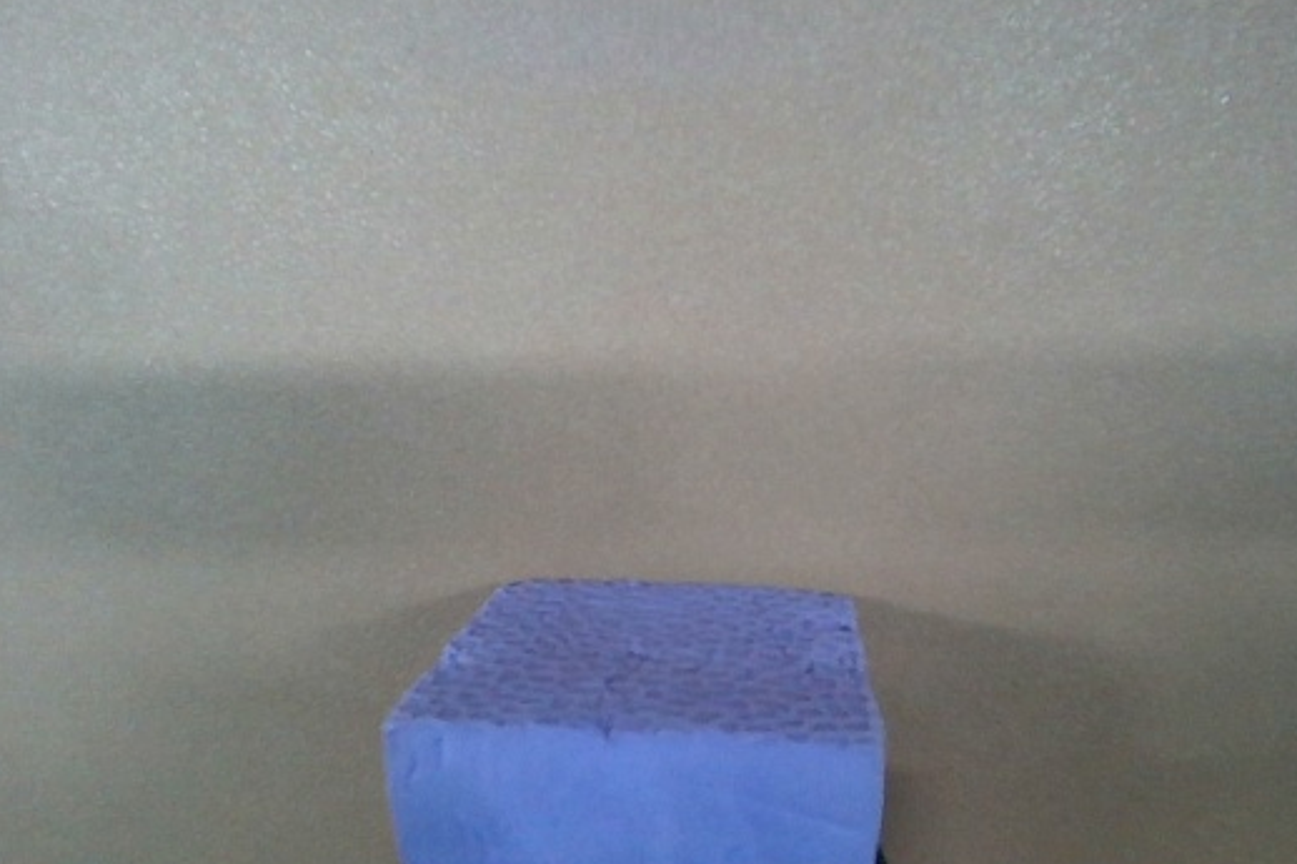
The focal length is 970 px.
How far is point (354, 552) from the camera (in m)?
0.17
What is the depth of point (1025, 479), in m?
0.16
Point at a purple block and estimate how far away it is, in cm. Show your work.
Pixel: (639, 767)
Opposite edges: (399, 835), (877, 835)
Size in the image = 877 - 399 = 478 px
True size ≈ 5.7 cm
Distance from the camera = focal length × true size / size in the image = 970 × 5.7 / 478 = 11.6 cm
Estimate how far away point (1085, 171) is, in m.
0.15
